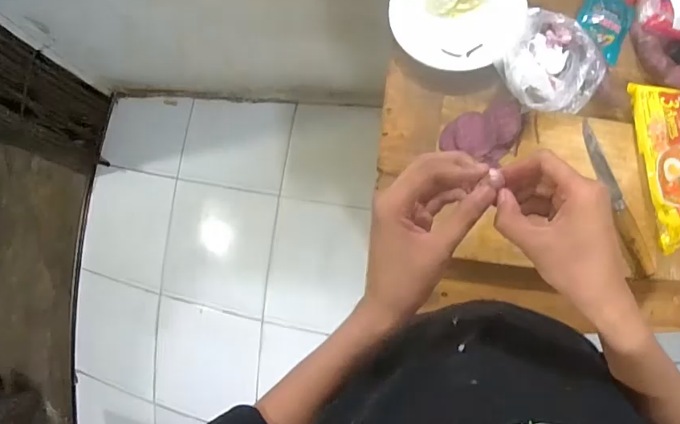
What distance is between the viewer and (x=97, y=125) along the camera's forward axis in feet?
5.306

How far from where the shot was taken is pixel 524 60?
620 mm

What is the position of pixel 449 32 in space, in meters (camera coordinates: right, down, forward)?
(0.163, -0.280, 0.717)

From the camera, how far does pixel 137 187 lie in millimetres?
1633

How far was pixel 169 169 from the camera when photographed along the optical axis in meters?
1.606

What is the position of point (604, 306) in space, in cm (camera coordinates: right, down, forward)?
(18.4, 7.3, 31.2)

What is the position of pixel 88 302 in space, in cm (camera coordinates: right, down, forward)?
(-94.1, 34.2, 162.3)

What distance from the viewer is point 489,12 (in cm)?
70.1

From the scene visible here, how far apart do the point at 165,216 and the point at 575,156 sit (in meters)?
1.352

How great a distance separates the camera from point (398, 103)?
2.416 ft

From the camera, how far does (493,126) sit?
2.114 feet

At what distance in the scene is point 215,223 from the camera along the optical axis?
1.562 m

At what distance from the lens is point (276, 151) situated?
1.573 metres
